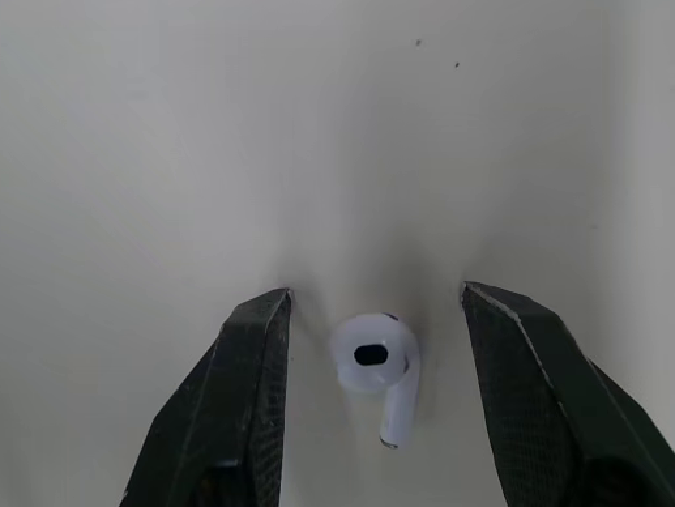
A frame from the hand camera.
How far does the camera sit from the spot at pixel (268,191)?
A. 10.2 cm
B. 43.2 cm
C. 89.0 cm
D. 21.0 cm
A.

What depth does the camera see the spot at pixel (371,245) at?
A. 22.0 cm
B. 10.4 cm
B.

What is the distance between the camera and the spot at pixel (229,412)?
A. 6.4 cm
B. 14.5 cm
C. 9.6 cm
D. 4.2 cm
A.

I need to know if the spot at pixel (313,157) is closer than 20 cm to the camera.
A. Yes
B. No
A.

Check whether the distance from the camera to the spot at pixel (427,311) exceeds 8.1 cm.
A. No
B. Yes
B.

